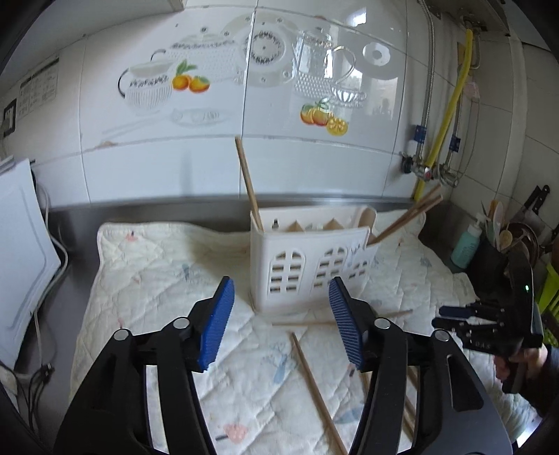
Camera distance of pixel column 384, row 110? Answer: The distance between the lens and pixel column 384, row 110 is 368 mm.
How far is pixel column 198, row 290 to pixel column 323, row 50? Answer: In the real scene, pixel column 198, row 290 and pixel column 323, row 50 are separated by 471 mm, point to point.
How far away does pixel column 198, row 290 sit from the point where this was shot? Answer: The distance between the camera and pixel column 198, row 290 comes out to 321 mm.
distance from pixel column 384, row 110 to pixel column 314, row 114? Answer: The direct distance between pixel column 384, row 110 and pixel column 314, row 114 works out to 162 mm.
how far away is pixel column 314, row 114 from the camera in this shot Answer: The distance between the camera and pixel column 314, row 114 comes out to 350 mm.
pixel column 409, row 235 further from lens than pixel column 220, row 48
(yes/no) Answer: yes
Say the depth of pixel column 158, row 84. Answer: The camera sees pixel column 158, row 84 at a depth of 255 mm.
